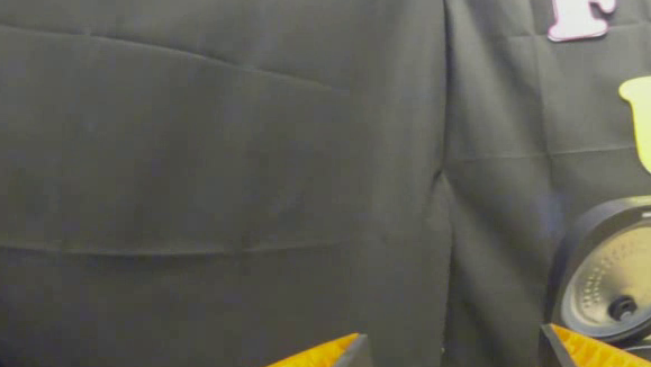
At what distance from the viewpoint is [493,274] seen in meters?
0.970

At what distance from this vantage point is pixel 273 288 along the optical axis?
0.741 meters

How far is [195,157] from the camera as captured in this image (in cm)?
68.2

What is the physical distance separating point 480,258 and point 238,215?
0.722 metres

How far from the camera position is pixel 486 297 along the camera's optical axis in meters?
0.982

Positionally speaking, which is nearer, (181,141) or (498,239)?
(181,141)

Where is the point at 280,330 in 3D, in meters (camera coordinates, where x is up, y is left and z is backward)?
(-0.358, 0.123, -0.731)

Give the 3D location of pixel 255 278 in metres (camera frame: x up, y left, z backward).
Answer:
(-0.220, 0.157, -0.723)

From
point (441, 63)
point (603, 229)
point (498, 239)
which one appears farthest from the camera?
point (441, 63)

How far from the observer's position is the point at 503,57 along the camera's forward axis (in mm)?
1004

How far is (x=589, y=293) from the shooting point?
38.1cm

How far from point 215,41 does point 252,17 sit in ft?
0.402

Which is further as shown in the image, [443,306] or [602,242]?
[443,306]

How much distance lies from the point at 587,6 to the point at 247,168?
1153 mm

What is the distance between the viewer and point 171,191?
65.0 cm

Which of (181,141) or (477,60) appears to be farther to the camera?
(477,60)

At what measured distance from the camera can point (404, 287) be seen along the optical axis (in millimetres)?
925

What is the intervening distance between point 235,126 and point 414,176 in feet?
1.745

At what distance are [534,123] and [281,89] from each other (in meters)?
0.726

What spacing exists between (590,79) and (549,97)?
5.75 inches

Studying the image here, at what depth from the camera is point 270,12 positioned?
0.789m

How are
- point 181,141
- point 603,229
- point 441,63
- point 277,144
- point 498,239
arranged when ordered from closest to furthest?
point 603,229
point 181,141
point 277,144
point 498,239
point 441,63

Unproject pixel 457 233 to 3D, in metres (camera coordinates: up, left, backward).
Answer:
(-0.184, -0.401, -1.056)
